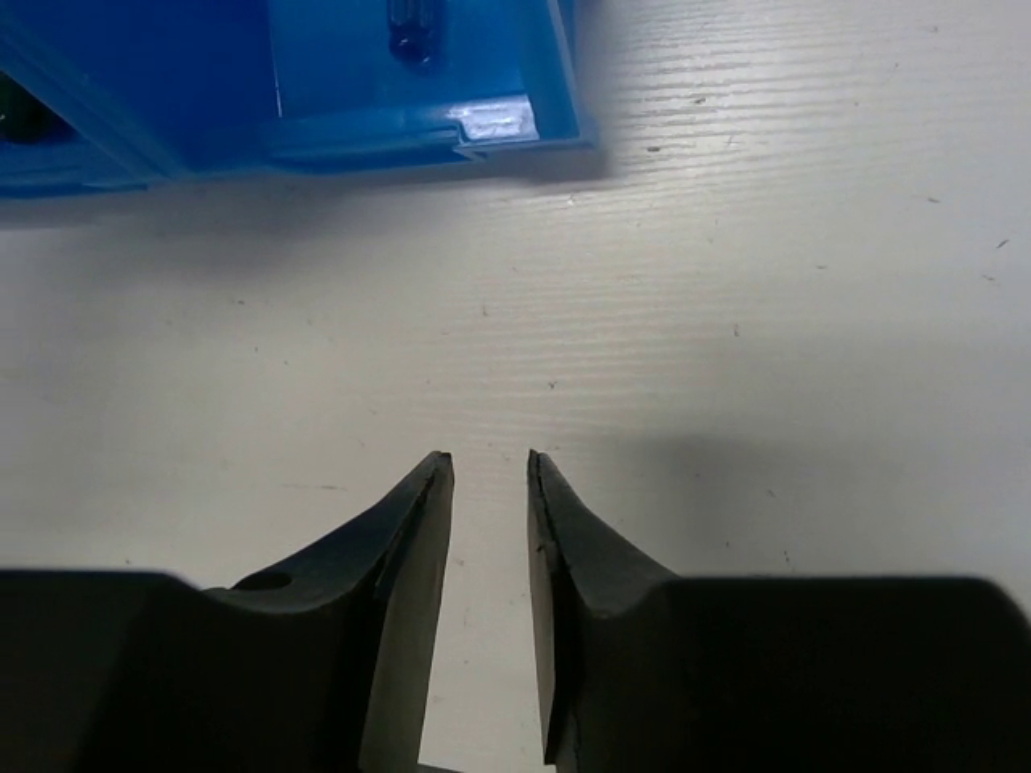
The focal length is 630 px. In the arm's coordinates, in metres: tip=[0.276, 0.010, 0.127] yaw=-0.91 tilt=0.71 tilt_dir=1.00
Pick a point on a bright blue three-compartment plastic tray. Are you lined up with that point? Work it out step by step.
Bright blue three-compartment plastic tray: pixel (166, 89)
Spot straight below the gripper: (580, 377)
Offset right in the image ~ -0.132 m
Offset up in the image ~ 0.102 m
Image right, in the arm's axes = (cos(yaw), sin(yaw)) = (cos(-0.91), sin(-0.91)) = (0.614, -0.790)
Image up, in the arm's axes = (-sin(yaw), cos(yaw)) = (0.790, 0.614)
Move = offset right * image right + offset up * image up = -0.132 * (0.614, -0.790) + 0.102 * (0.790, 0.614) = (0.000, 0.167) m
New position = tip + move = (0.276, 0.010) + (0.000, 0.167) = (0.276, 0.177) m
Length of the move = sqrt(0.000**2 + 0.167**2) = 0.167 m
Lined up (within 0.02 m)? 0.167 >= 0.02, so no
